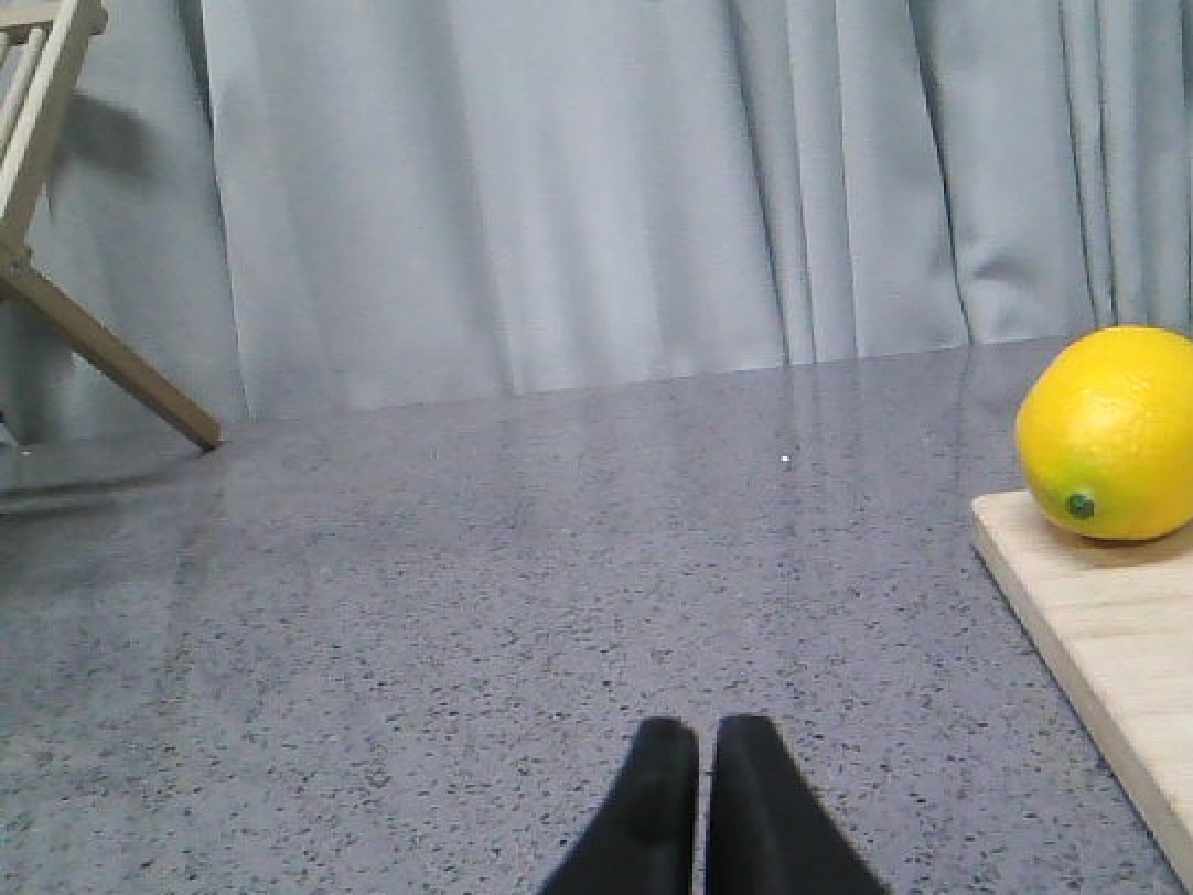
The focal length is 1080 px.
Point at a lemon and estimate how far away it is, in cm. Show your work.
Pixel: (1130, 424)
Opposite edges: (1126, 327), (1126, 538)
Apparent span = 538 - 327 = 211 px
Actual span ≈ 7.2 cm
Distance = focal length · actual span / apparent span = 1080 · 7.2 / 211 = 36.9 cm
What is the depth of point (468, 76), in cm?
71.1
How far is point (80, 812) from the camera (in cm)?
32.1
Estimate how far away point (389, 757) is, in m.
0.329
